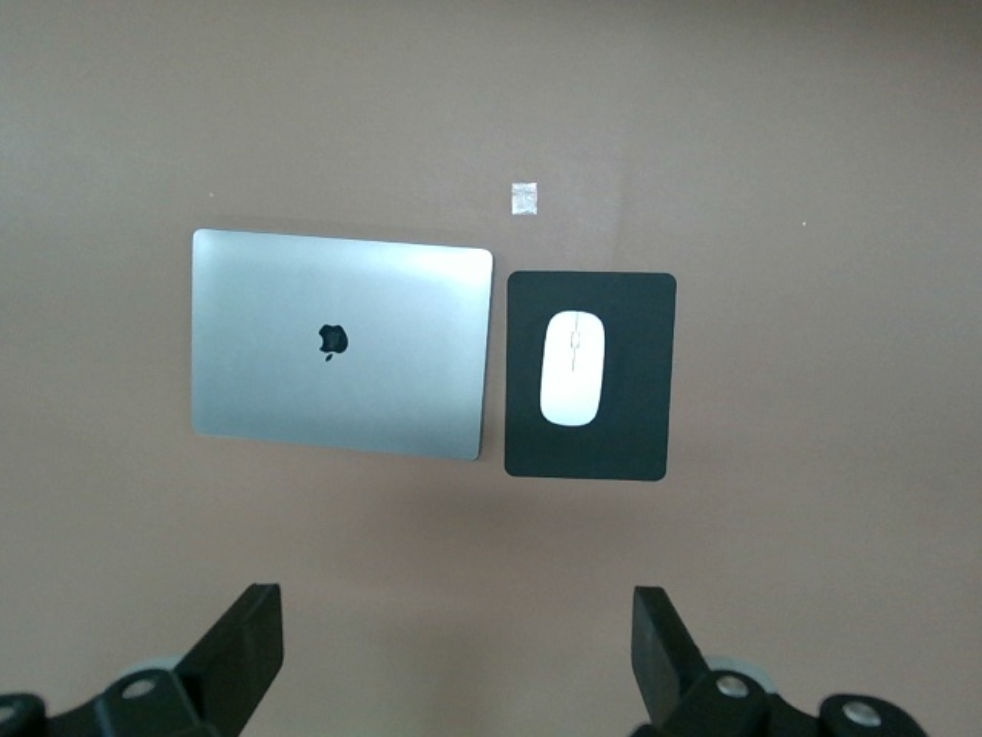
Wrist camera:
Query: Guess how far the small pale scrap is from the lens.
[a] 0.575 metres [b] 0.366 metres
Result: a
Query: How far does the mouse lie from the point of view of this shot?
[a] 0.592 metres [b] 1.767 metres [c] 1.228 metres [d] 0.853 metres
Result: a
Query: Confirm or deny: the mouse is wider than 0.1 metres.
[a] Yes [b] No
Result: b
